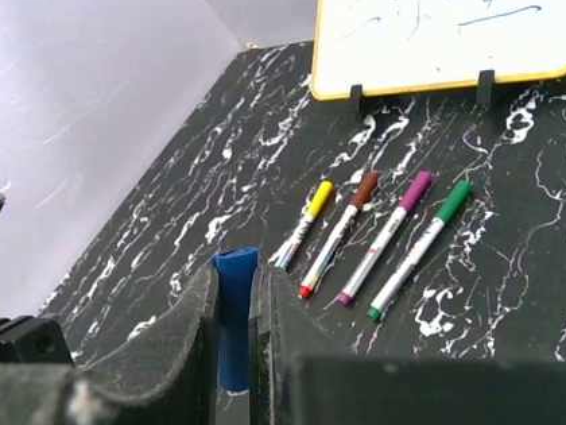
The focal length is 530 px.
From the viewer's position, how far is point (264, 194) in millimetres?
622

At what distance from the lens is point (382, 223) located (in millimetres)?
489

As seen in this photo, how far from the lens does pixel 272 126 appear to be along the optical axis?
71.4cm

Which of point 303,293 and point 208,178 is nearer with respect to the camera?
point 303,293

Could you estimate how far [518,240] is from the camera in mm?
399

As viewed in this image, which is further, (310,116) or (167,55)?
(167,55)

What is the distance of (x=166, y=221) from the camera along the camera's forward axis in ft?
2.328

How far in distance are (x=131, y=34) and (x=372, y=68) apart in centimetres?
44.1

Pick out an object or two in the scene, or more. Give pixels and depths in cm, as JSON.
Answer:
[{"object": "blue cap", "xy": [231, 325], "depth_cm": 13.9}]

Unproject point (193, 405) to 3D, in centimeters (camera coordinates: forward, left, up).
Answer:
(6.8, 1.2, -2.5)

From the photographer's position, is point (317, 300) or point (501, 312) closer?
point (501, 312)

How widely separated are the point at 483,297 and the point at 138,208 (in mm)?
540

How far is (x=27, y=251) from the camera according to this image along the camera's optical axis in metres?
0.770

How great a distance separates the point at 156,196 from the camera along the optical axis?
774mm

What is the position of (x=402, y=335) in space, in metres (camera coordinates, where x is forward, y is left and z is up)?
(0.403, -0.090, -0.093)

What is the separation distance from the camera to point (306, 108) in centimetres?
69.2

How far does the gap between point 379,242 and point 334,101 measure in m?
0.260

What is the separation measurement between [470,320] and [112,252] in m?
0.523
